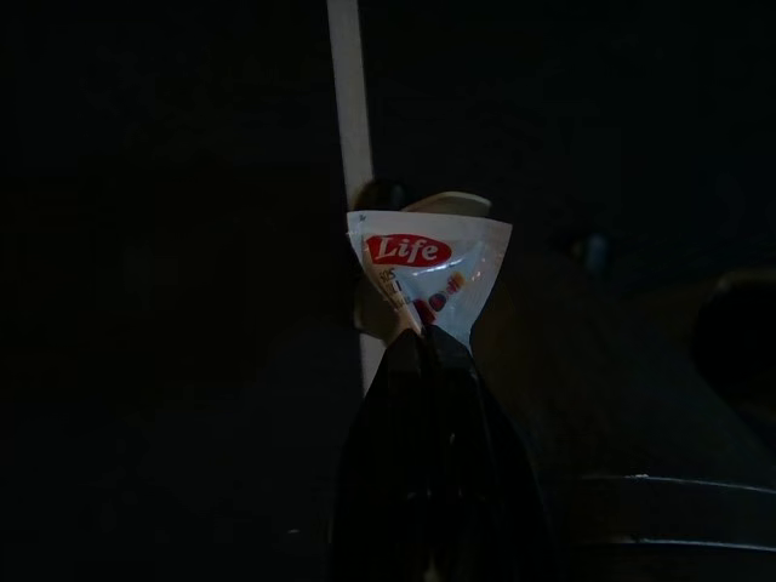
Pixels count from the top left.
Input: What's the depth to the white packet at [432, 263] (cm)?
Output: 12.2 cm
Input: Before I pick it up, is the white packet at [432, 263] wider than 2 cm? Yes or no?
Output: yes
